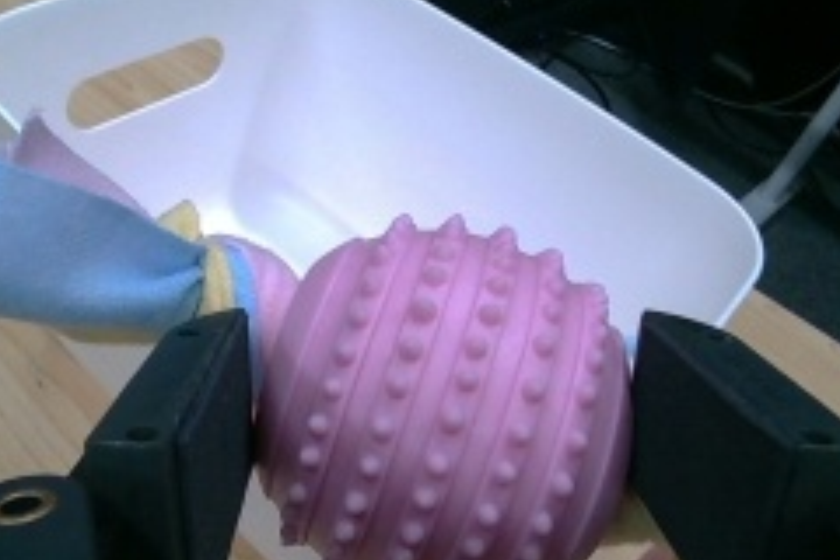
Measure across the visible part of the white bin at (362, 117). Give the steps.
Real size ≈ 27.7 cm
Edge pixels: (39, 1), (751, 283)
Apparent size = √((751 − 39)² + (283 − 1)²) = 766 px
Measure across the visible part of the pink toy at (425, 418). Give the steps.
Real size ≈ 4.6 cm
Edge pixels: (259, 421), (627, 415)
Apparent size = √((627 − 259)² + (421 − 415)²) = 368 px
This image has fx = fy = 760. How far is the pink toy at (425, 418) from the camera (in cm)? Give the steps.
Depth = focal length × real size ÷ apparent size = 760 × 4.6 ÷ 368 = 9.5 cm
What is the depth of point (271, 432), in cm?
9.7
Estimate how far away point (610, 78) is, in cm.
186.3
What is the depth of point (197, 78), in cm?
51.4
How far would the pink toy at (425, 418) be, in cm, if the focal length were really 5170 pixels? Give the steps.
Depth = focal length × real size ÷ apparent size = 5170 × 4.6 ÷ 368 = 64.6 cm
